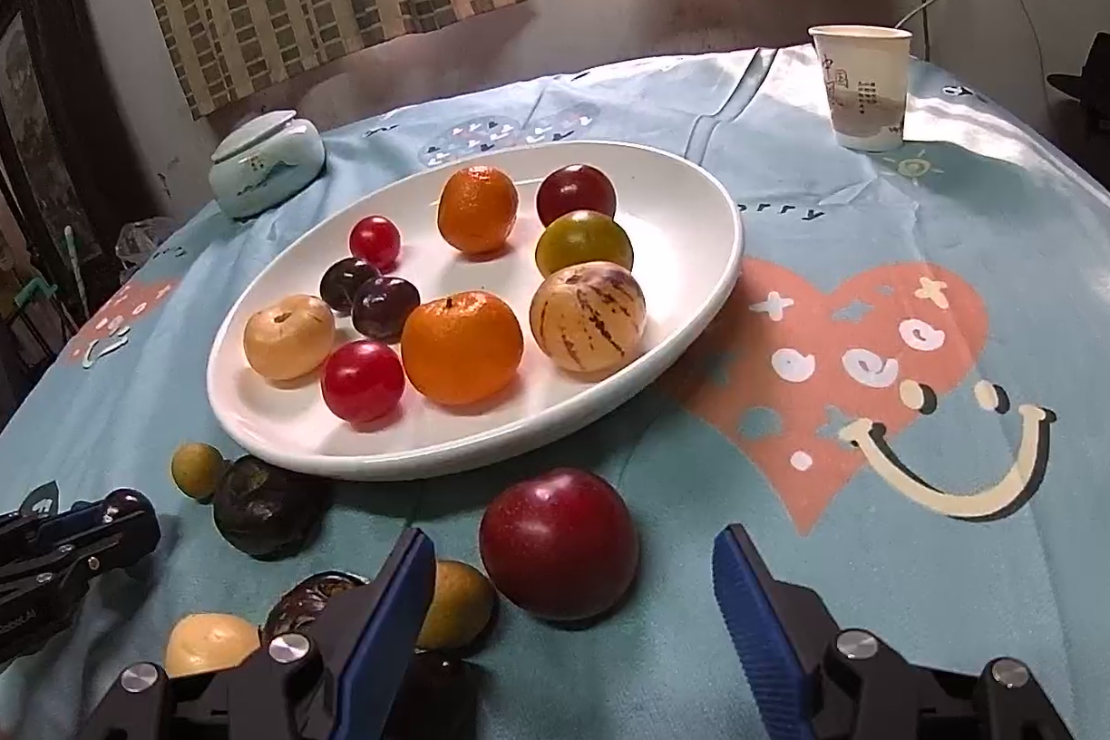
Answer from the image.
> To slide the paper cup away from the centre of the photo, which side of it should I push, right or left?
left
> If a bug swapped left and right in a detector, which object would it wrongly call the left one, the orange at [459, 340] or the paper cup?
the paper cup
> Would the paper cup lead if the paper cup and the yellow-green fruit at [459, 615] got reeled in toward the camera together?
no
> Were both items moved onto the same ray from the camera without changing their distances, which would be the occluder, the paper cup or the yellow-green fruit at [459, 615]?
the yellow-green fruit
